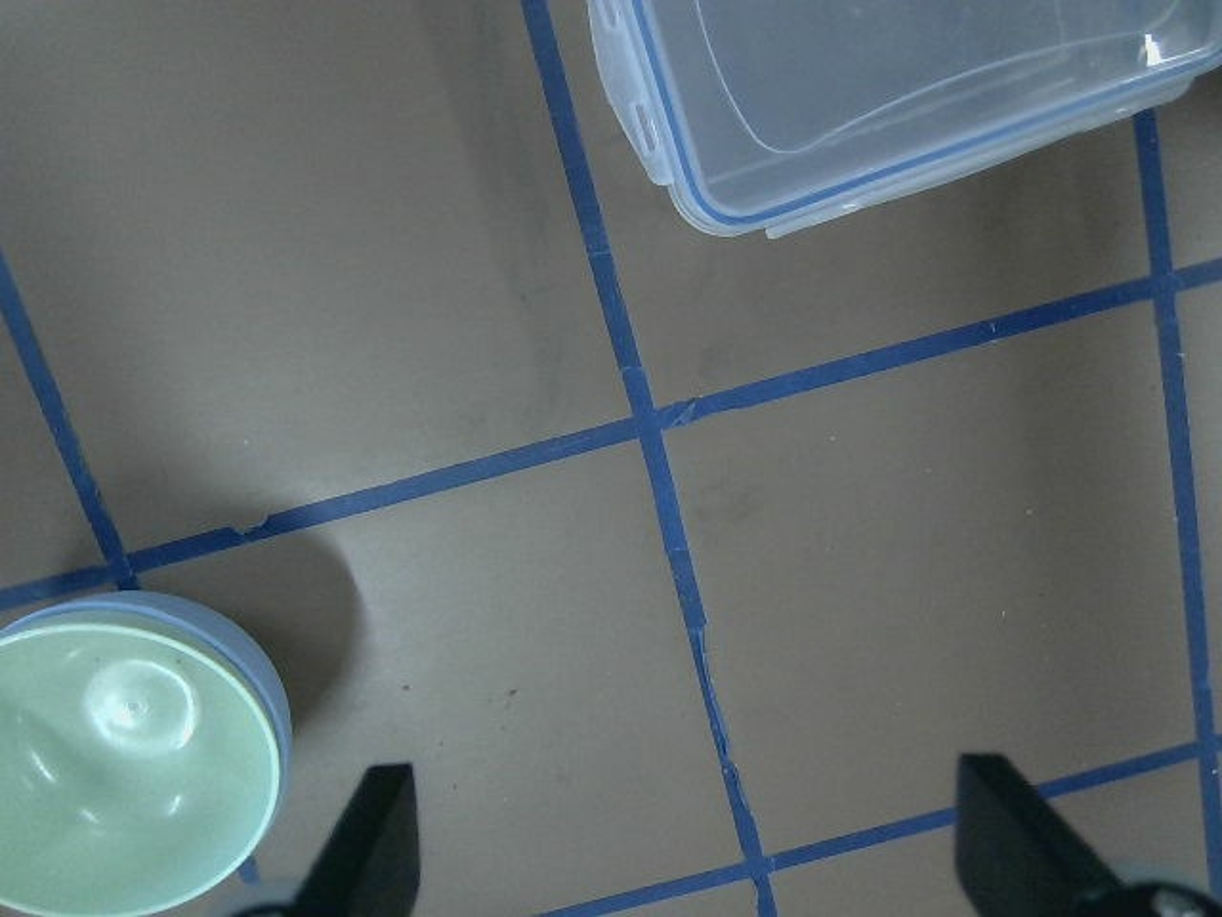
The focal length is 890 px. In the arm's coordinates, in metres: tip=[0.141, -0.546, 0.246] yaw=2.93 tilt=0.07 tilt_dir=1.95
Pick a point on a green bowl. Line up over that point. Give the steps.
Green bowl: at (142, 774)
Spot straight below the gripper: (619, 493)
Gap right in the image: about -0.224 m
Gap up in the image: about -0.123 m
Image right, in the arm's axes = (cos(yaw), sin(yaw)) = (cos(2.93), sin(2.93)) = (-0.978, 0.210)
Image up, in the arm's axes = (-sin(yaw), cos(yaw)) = (-0.210, -0.978)
Move = gap right * image right + gap up * image up = -0.224 * (-0.978, 0.210) + (-0.123) * (-0.210, -0.978) = (0.245, 0.073) m
Goal = tip + move = (0.141, -0.546) + (0.245, 0.073) = (0.386, -0.473) m
Length of the move = sqrt(0.245^2 + 0.073^2) = 0.256 m
Lined up to begin with (within 0.02 m)? 0.256 >= 0.02, so no
